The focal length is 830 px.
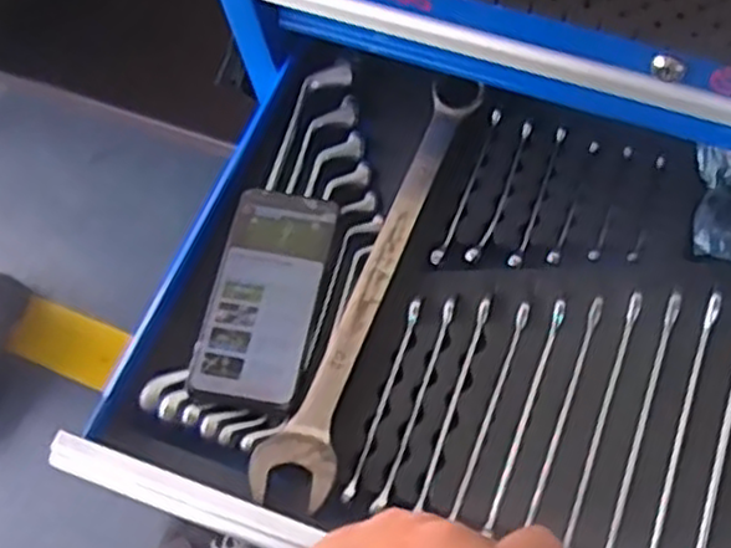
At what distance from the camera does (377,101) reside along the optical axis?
0.680 m

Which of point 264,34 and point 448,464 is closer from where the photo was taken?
point 448,464

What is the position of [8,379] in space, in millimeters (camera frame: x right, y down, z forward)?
(-603, 179, 1480)

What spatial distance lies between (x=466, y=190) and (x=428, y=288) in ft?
0.291

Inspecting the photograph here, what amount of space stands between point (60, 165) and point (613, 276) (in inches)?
52.92

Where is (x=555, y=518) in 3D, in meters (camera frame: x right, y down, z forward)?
(0.123, 0.158, 0.534)

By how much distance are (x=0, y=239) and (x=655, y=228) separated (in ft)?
4.539

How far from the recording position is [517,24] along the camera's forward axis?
1.723ft

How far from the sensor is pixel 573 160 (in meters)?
0.642

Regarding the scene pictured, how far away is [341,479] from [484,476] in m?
0.095

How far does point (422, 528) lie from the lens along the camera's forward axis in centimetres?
36.0

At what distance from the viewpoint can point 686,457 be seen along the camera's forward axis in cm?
53.9

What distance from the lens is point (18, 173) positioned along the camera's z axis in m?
1.706

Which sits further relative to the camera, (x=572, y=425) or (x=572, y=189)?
(x=572, y=189)

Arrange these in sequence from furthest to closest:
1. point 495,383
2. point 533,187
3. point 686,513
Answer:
1. point 533,187
2. point 495,383
3. point 686,513

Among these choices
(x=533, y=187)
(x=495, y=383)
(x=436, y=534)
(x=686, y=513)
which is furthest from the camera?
(x=533, y=187)

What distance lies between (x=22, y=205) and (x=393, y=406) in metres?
1.321

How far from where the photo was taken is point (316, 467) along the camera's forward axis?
21.85 inches

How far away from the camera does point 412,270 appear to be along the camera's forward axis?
2.003 ft

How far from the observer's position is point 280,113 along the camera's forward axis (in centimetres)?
67.2

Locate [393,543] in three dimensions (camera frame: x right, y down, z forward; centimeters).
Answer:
(1.2, 11.5, 36.0)

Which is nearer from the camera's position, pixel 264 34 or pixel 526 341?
pixel 526 341

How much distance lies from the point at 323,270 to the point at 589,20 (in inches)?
10.05
